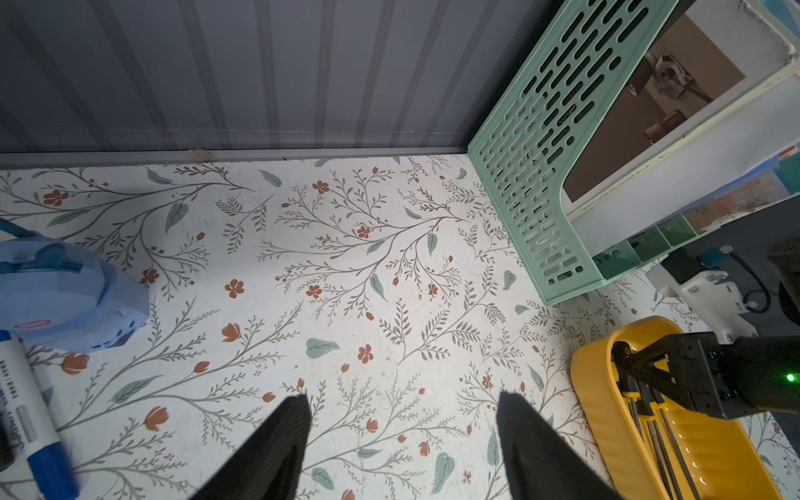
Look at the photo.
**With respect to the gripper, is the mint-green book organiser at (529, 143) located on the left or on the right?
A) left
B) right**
B) right

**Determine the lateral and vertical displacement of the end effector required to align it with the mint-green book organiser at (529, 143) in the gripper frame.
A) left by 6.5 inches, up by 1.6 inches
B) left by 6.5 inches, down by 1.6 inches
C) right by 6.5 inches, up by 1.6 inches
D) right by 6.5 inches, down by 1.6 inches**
C) right by 6.5 inches, up by 1.6 inches

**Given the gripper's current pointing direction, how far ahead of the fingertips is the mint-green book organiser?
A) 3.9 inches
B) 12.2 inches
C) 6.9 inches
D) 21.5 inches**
B) 12.2 inches

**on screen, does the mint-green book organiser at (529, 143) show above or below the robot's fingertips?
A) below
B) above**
B) above

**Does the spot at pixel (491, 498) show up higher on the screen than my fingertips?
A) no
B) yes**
A) no

